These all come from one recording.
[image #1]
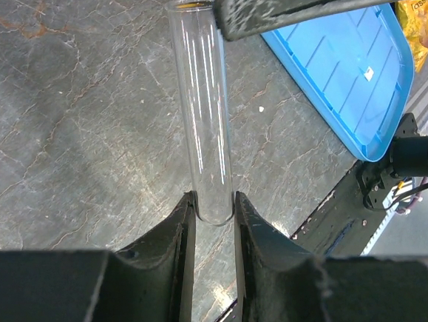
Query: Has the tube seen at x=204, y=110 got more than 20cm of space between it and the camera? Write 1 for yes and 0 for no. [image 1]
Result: 0
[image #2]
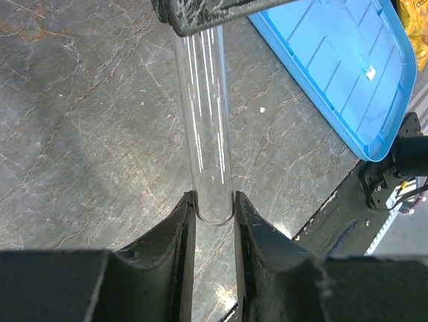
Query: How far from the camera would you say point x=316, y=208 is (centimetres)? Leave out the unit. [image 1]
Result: 37.3
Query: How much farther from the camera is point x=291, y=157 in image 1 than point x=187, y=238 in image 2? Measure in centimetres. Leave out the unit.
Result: 24.1
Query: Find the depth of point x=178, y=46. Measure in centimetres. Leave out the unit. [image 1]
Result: 10.7
